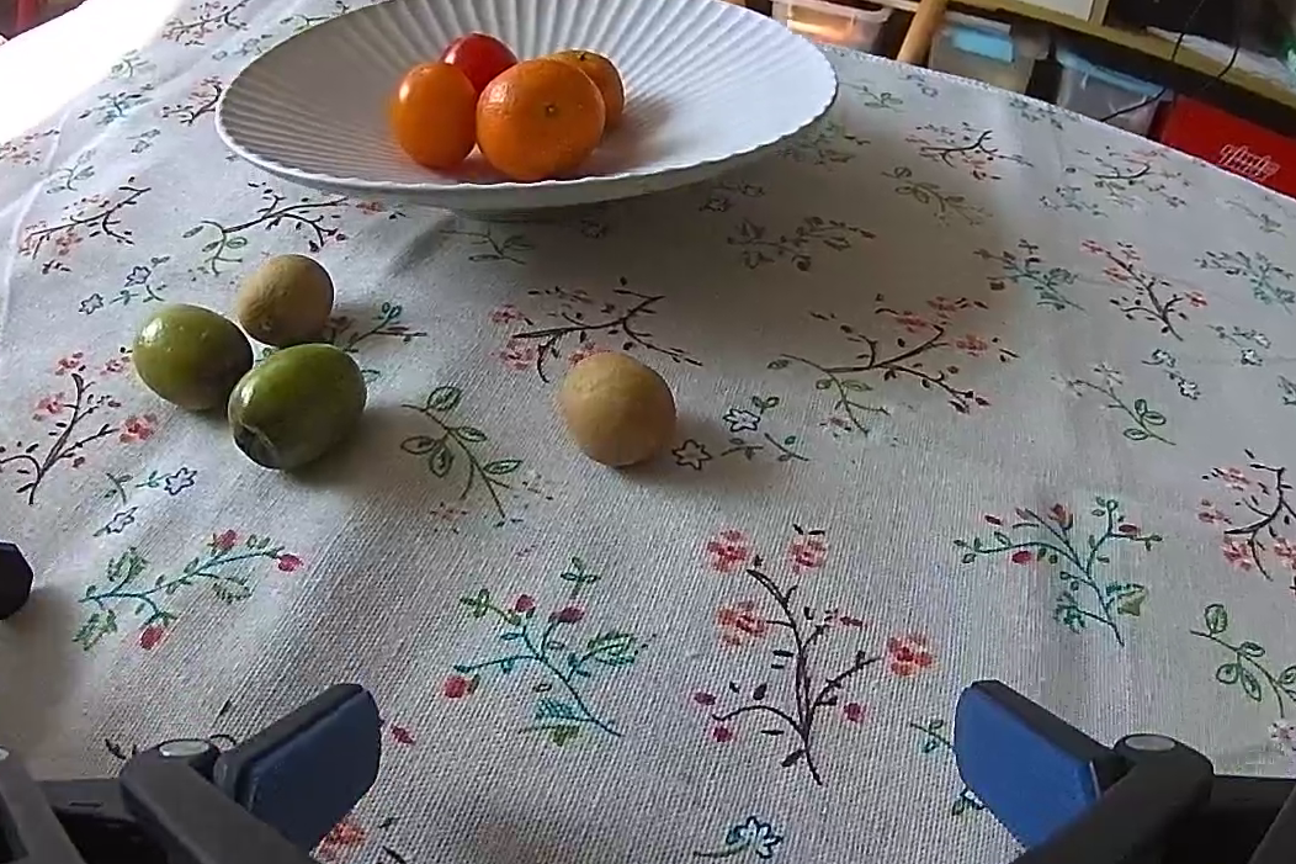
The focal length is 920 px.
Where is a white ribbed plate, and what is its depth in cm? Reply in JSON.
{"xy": [718, 81], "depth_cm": 31.4}
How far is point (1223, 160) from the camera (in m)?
1.054
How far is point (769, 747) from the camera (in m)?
0.165
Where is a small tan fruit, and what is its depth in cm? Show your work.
Location: (615, 404)
Edges: (586, 357), (648, 457)
Span in pixels = sqrt((648 - 586)**2 + (457 - 357)**2) = 118 px
Physical span ~ 2.7 cm
Depth = focal length * physical span / span in pixels = 920 * 2.7 / 118 = 21.1 cm
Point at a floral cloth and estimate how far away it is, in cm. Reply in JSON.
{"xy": [1074, 415], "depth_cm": 24.0}
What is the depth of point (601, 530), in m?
0.200
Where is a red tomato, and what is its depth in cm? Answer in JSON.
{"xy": [478, 54], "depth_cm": 29.3}
